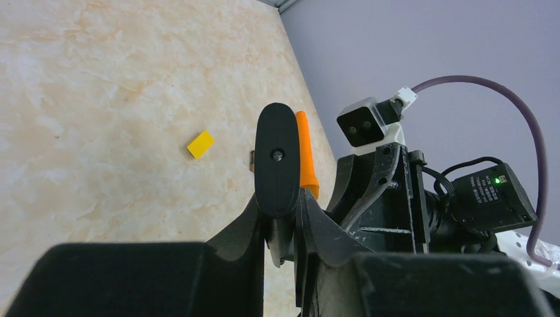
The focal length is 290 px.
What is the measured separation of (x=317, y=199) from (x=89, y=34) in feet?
1.790

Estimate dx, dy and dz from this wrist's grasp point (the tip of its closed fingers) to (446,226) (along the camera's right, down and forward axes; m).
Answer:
(0.160, 0.048, 0.130)

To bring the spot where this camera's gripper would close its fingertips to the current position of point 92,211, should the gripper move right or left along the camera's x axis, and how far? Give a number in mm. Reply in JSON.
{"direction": "left", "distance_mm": 217}

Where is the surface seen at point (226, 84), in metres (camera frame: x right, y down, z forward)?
(-0.114, -0.145, 0.563)

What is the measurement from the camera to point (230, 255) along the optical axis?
7.3 cm

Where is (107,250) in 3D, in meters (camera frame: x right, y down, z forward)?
(-0.021, 0.011, 0.034)

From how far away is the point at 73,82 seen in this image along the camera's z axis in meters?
0.341

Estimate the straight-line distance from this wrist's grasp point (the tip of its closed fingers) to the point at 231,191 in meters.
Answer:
0.356

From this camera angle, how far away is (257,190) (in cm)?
9.2

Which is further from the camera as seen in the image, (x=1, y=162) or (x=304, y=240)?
(x=1, y=162)

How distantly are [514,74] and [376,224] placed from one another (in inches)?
25.81

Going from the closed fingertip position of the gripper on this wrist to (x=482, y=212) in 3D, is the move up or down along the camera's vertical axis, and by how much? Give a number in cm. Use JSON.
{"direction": "down", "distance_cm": 3.0}

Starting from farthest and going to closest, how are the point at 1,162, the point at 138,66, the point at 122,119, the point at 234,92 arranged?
1. the point at 234,92
2. the point at 138,66
3. the point at 122,119
4. the point at 1,162

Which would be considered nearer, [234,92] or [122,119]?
[122,119]

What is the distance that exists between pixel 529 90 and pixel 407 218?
0.634 m

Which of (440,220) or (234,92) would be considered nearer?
(440,220)

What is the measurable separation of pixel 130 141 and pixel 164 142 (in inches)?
1.95

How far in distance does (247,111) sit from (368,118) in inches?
13.94

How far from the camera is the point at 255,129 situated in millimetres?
593

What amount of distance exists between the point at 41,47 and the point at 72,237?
0.220m

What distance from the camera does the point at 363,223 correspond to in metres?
0.213

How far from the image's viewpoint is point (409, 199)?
235 mm

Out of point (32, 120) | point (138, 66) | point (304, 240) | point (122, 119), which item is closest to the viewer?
point (304, 240)

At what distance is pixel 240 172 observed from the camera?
523mm

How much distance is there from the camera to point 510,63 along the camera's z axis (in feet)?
2.084

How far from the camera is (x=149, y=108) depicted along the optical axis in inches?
16.25

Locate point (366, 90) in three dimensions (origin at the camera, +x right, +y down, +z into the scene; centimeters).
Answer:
(23.2, -19.5, 81.1)
